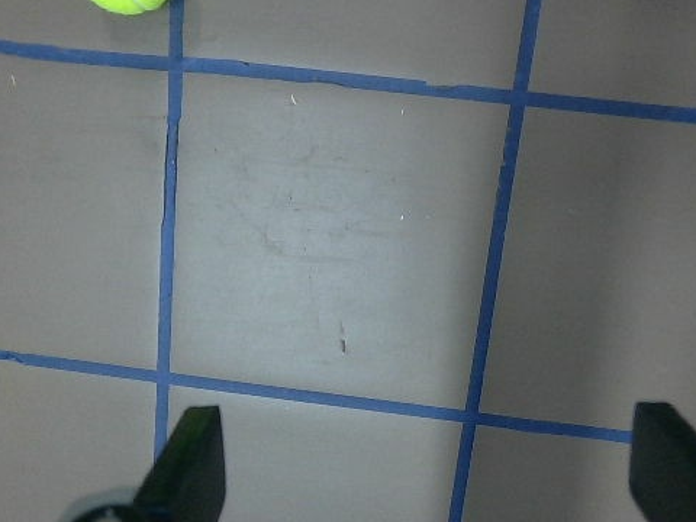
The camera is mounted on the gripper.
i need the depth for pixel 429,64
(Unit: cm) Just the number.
45.5
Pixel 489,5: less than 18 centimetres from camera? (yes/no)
No
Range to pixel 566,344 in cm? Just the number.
49.0
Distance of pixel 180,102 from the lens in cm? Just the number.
48.1
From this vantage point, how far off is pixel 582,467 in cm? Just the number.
51.2
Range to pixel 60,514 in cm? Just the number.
57.2
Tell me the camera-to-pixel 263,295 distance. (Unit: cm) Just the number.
50.8
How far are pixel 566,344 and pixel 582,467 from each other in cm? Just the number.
10.1
